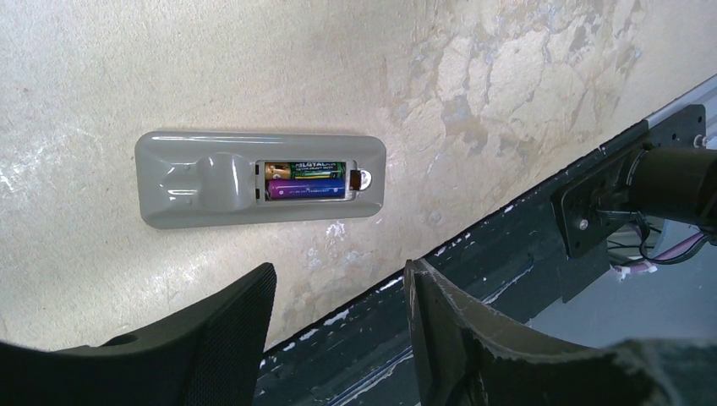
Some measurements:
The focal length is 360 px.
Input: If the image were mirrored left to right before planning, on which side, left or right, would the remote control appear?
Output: Right
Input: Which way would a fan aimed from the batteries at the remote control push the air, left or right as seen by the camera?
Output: Left
